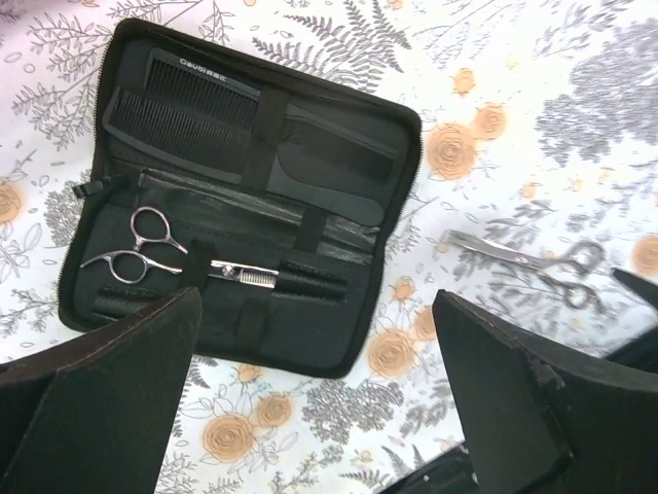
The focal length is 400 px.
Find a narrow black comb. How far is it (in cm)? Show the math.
Position in the image: (183, 82)
Edge pixels: (148, 69), (255, 109)
Span in pixels = sqrt((255 - 148)^2 + (109 - 69)^2) = 114 px
True span: about 7.5 cm
Depth = focal length * true span / span in pixels = 400 * 7.5 / 114 = 26.3 cm
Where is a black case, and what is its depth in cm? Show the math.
Position in the image: (211, 129)
Edge pixels: (92, 171), (390, 232)
Span in pixels = sqrt((390 - 92)^2 + (232 - 171)^2) = 304 px
True span: about 21.7 cm
Depth = focal length * true span / span in pixels = 400 * 21.7 / 304 = 28.6 cm
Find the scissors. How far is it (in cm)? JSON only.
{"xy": [250, 275], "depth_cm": 29.7}
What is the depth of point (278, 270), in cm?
30.1
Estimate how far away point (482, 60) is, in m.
0.318
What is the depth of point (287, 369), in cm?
30.4
